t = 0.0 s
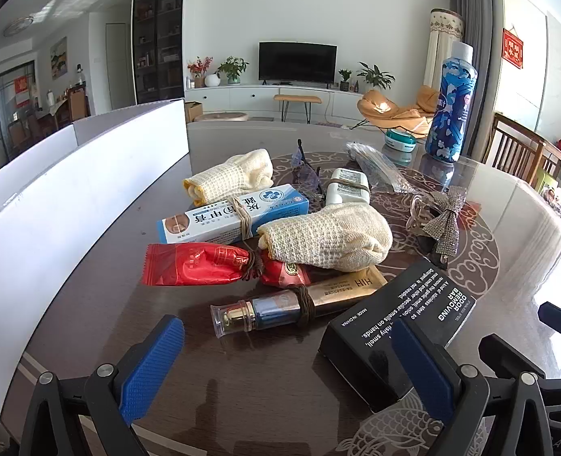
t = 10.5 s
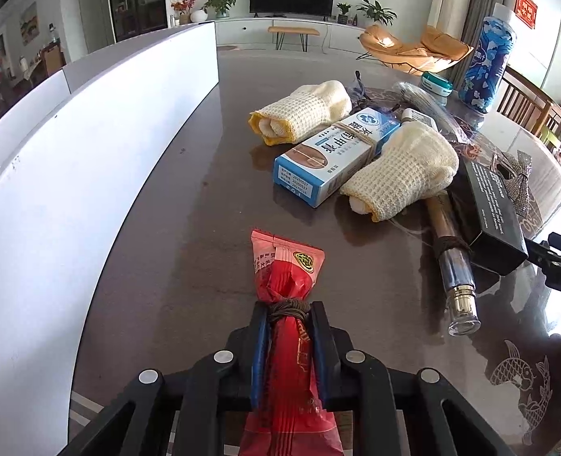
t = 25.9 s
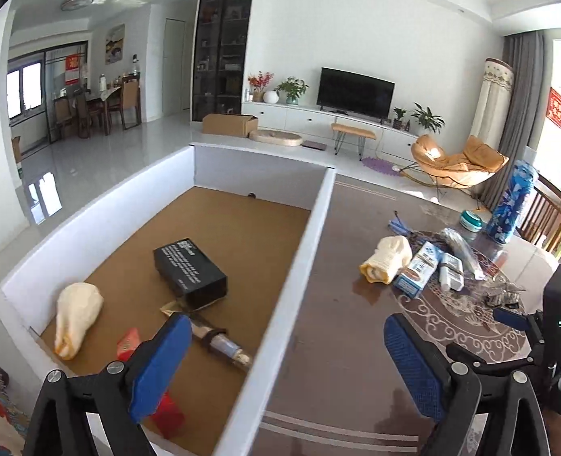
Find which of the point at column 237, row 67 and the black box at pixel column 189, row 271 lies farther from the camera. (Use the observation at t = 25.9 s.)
The point at column 237, row 67.
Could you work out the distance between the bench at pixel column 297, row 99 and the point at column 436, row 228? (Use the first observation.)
249.3 cm.
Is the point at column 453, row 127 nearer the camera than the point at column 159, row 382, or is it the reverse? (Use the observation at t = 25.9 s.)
The point at column 159, row 382.
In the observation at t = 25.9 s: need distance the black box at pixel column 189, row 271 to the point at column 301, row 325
14.5 cm.
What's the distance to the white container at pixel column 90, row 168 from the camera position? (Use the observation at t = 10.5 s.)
11.3 cm.
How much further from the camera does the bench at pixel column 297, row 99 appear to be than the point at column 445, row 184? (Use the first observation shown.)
194.1 cm.
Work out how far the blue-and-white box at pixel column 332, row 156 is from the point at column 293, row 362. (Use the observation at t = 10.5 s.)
14.0 cm.
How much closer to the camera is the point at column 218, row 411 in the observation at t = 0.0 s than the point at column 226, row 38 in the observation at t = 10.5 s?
200.7 cm.
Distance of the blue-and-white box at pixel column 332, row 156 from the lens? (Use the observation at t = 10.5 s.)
17.3 cm.
